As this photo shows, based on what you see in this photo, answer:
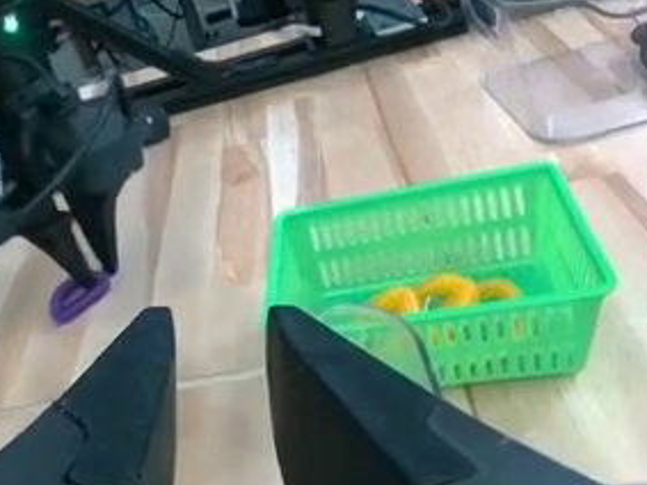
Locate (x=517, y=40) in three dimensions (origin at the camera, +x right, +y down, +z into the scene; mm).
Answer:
(129, -139, 544)

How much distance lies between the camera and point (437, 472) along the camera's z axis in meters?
0.066

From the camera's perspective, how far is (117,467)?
2.38 inches

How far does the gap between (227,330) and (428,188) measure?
0.144m

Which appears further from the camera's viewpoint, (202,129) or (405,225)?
(202,129)

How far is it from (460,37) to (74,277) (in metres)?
0.455

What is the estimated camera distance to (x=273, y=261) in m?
0.406

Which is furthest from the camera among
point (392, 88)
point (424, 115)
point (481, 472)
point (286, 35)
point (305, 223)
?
point (286, 35)

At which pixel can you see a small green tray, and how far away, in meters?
[449,275], 0.417 meters

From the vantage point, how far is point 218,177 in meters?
0.629

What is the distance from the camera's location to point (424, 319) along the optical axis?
0.345 metres

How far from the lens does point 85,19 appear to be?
71.1cm

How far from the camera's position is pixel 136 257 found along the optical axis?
0.550m

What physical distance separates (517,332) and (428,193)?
107 millimetres

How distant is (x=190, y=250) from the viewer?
1.778ft

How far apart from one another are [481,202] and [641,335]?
10.0 cm

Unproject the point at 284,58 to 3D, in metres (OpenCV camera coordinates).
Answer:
(-0.042, -0.193, 0.782)

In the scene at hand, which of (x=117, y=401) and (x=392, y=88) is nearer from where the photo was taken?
(x=117, y=401)
